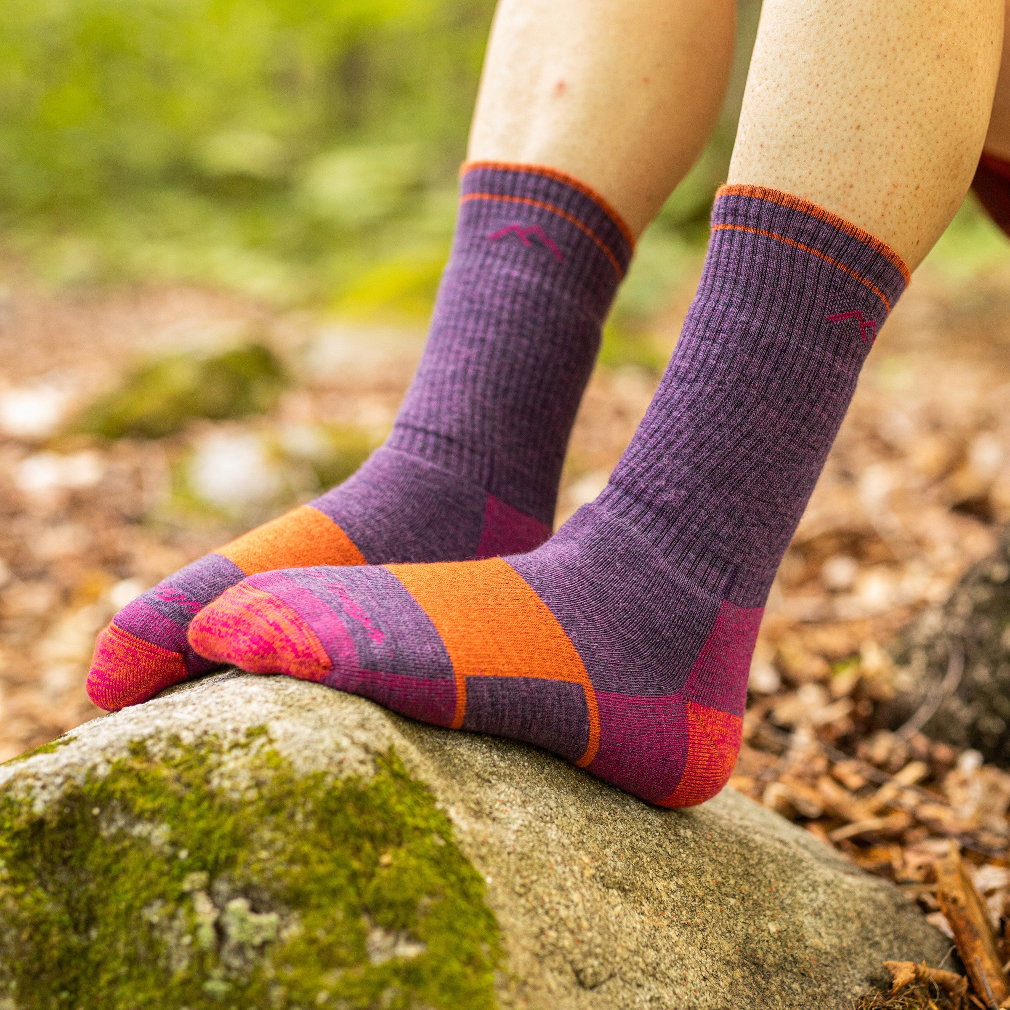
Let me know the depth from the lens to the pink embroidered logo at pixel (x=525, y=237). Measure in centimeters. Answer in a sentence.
The depth at the pink embroidered logo at pixel (x=525, y=237) is 60.8cm.
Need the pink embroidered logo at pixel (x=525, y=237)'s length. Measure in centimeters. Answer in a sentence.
Judging from the image, the pink embroidered logo at pixel (x=525, y=237) is about 3.8cm long.
